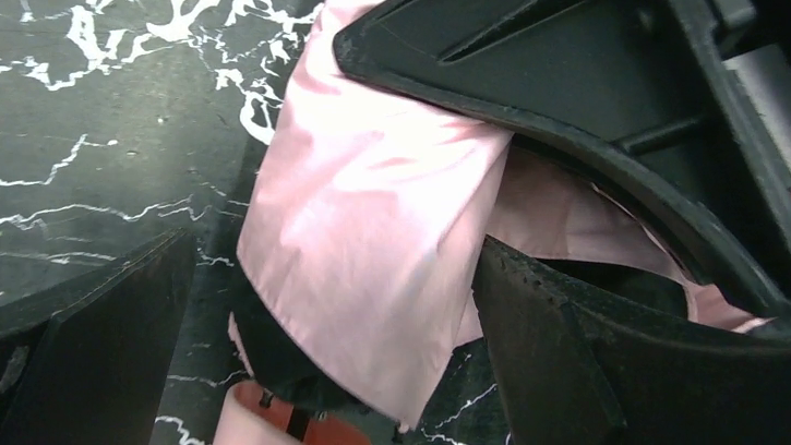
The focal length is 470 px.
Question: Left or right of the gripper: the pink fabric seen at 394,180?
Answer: From what I can see, right.

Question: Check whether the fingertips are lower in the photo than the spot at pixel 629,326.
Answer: No.

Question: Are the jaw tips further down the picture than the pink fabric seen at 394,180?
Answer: Yes.

